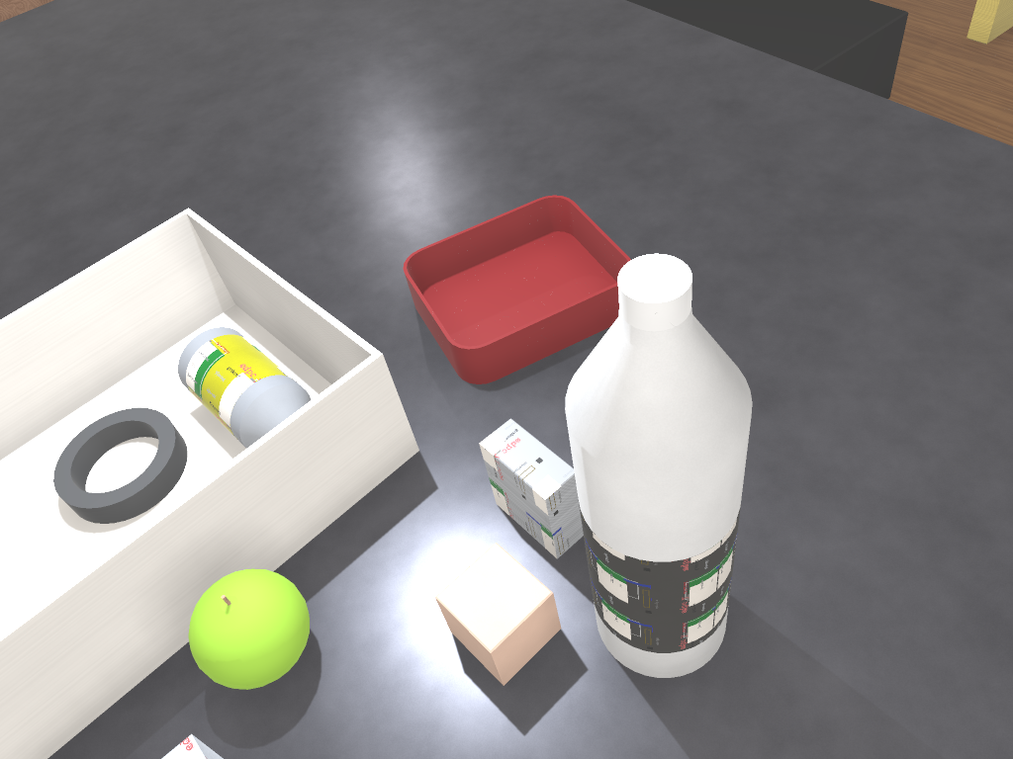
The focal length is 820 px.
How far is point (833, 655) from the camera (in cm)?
53.1
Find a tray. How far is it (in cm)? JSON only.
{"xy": [516, 288], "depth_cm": 80.2}
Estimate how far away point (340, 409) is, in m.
0.600
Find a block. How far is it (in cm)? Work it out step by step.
Pixel: (500, 613)
Edges: (462, 573), (539, 650)
Apparent span = √((539 − 462)² + (650 − 573)²) = 109 px
Actual span ≈ 7.4 cm
Distance = focal length × actual span ÷ apparent span = 820 × 7.4 ÷ 109 = 55.7 cm
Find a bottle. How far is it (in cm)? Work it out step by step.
Pixel: (238, 383)
Edges: (209, 411), (265, 356)
Apparent span = √((265 − 209)² + (411 − 356)²) = 78 px
Actual span ≈ 6.4 cm
Distance = focal length × actual span ÷ apparent span = 820 × 6.4 ÷ 78 = 67.3 cm
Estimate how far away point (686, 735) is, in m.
0.512
